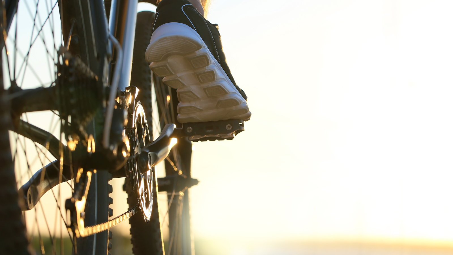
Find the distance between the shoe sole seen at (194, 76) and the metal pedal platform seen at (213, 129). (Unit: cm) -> The distance is about 12.6 centimetres.
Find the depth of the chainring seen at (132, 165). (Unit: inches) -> 30.3 inches.
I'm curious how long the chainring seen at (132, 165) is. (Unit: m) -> I make the chainring seen at (132, 165) about 0.169 metres.
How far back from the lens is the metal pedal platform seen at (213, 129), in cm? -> Around 98.3 centimetres.
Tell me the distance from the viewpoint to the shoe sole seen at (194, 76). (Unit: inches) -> Somewhere near 35.1 inches.
